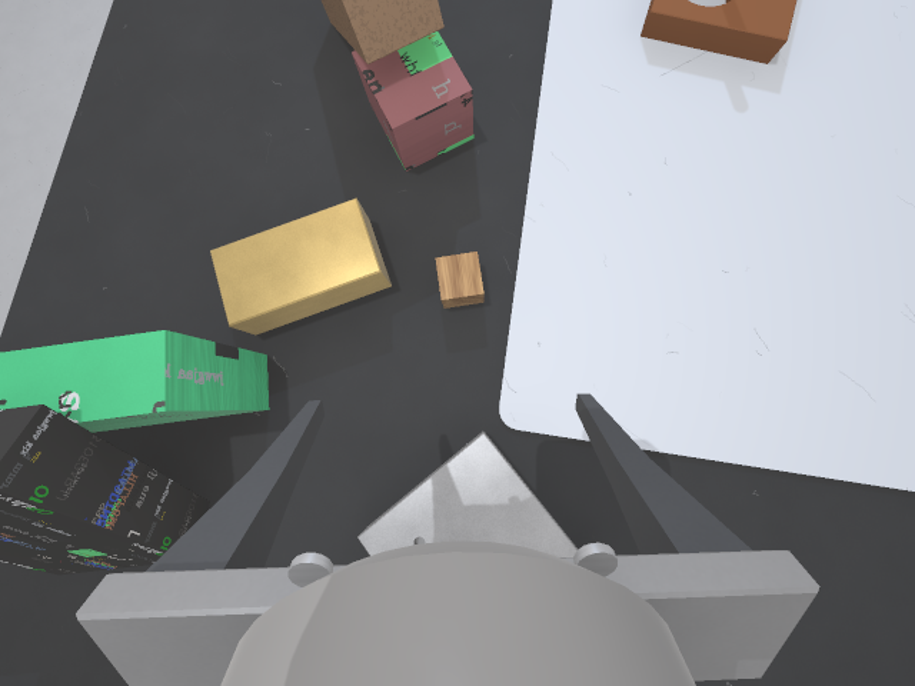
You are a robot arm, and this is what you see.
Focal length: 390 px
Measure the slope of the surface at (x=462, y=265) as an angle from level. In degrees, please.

0°

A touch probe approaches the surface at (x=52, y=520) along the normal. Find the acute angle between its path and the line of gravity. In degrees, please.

58°

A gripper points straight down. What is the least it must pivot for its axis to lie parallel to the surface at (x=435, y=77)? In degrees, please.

90°

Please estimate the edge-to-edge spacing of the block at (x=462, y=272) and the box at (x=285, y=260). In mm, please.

28 millimeters

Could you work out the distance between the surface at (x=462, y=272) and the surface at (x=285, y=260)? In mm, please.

92 millimeters

